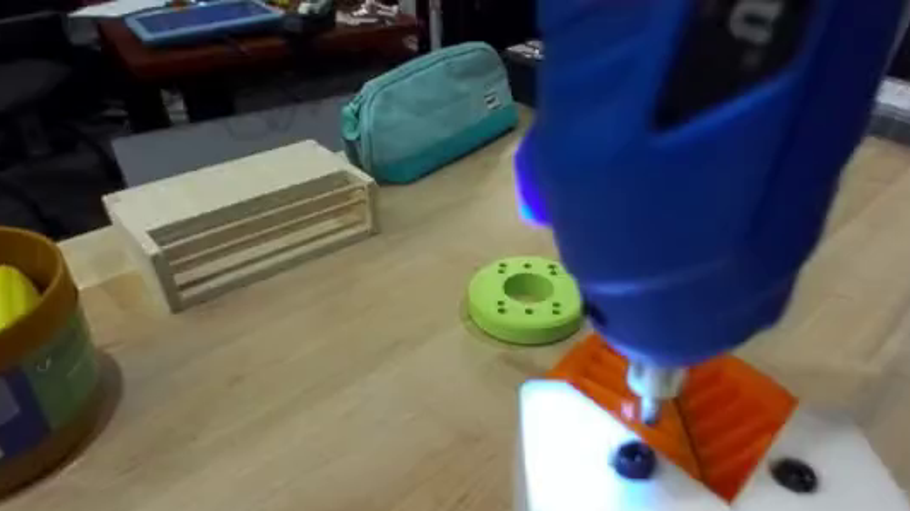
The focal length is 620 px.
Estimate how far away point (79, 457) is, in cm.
35.5
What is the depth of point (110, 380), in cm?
40.5
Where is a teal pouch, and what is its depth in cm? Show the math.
Position in the image: (430, 105)
Edge pixels: (403, 63), (452, 161)
Size in pixels = √((452 - 403)² + (161 - 63)²) = 110 px
Real size ≈ 10.7 cm
Depth = focal length × real size / size in pixels = 620 × 10.7 / 110 = 60.3 cm
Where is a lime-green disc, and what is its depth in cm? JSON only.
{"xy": [525, 299], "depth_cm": 47.7}
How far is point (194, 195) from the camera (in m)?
0.49
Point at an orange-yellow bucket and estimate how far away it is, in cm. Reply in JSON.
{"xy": [19, 385], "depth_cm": 30.6}
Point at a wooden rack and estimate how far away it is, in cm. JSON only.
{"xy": [240, 216], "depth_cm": 49.1}
